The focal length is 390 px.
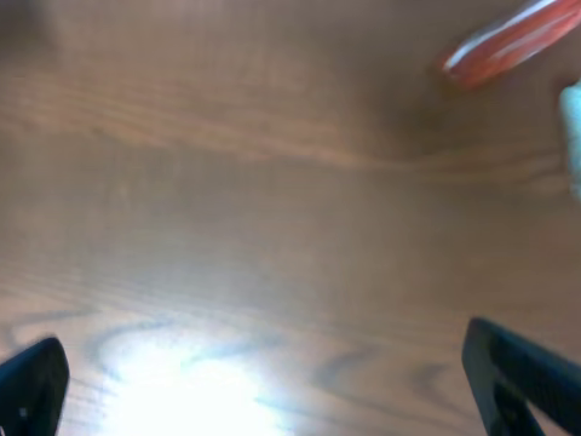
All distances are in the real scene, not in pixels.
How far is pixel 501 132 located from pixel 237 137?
276 mm

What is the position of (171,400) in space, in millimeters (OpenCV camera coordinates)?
(-122, 185, 389)

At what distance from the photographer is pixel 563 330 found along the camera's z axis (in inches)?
15.97

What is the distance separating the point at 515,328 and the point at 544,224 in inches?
4.27

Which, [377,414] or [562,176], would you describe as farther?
[562,176]

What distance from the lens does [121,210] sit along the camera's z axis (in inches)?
16.11

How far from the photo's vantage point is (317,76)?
0.432 meters

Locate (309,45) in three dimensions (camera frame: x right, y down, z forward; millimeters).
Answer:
(20, -191, 436)

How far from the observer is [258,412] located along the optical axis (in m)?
0.390

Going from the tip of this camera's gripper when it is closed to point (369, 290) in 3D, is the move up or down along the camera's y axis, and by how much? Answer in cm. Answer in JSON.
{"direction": "down", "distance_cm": 3.8}

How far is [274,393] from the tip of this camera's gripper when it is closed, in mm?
329

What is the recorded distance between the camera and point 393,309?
404 millimetres

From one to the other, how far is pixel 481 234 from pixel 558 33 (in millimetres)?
218

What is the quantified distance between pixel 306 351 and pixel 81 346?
0.235 meters

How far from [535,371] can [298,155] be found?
36.1 cm

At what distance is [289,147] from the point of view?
42.1 centimetres

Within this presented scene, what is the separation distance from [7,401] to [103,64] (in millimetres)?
446

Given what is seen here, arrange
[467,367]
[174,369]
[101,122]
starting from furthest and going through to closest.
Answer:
[101,122] > [174,369] > [467,367]

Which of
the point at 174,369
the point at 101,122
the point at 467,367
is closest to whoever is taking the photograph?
the point at 467,367

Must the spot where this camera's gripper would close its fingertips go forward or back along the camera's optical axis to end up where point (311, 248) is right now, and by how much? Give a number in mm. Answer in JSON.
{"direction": "forward", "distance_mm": 315}

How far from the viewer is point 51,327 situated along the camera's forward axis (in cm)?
39.4

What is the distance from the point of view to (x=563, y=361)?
74 millimetres

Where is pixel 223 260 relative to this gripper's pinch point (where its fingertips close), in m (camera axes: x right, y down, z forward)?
(-0.062, 0.010, 0.311)

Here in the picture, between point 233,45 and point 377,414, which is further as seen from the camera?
point 233,45

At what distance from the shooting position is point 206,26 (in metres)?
0.436

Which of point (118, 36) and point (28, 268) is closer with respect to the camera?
point (28, 268)

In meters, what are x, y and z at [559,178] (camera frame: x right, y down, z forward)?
(0.272, -0.040, 0.424)
